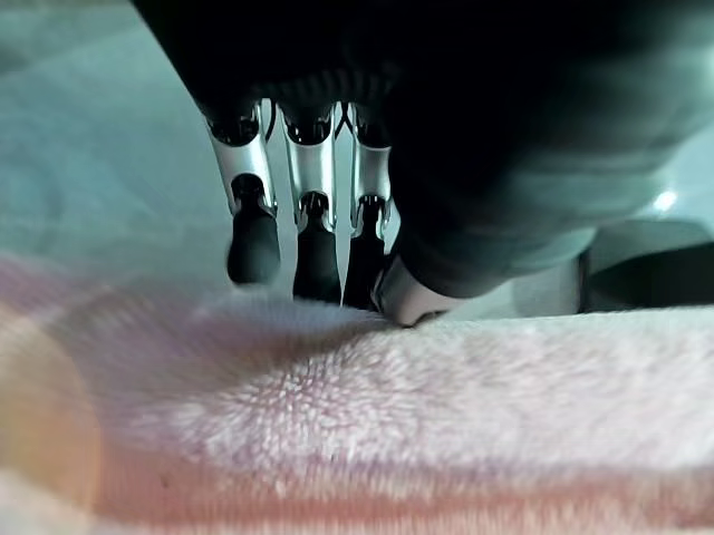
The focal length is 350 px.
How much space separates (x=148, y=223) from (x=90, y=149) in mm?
47

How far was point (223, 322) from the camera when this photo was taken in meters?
0.117

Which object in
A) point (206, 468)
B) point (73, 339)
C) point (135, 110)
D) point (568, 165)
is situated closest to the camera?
point (568, 165)

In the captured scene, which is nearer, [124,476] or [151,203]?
[124,476]

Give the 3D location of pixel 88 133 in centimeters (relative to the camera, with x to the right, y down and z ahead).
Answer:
(-13.1, -7.4, 16.8)

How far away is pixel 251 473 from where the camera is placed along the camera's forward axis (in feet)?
0.336

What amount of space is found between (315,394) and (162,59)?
18.0cm

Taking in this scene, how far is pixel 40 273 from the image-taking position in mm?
160

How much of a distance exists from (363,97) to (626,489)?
145 millimetres

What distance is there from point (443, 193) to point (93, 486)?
0.136 metres

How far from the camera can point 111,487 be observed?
0.360 ft

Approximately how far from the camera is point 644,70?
1.69 inches

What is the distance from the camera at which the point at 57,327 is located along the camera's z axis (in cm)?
13.8

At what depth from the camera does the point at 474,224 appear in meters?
0.061

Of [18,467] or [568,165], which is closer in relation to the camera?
[568,165]

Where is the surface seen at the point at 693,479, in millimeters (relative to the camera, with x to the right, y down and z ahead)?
(107, 63, 111)

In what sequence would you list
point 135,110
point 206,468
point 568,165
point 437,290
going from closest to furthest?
point 568,165
point 437,290
point 206,468
point 135,110

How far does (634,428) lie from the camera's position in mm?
117

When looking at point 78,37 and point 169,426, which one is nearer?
point 169,426

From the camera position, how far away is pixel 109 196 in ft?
0.542

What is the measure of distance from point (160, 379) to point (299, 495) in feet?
0.208

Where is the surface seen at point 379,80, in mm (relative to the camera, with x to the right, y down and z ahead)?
(3, -40, 69)
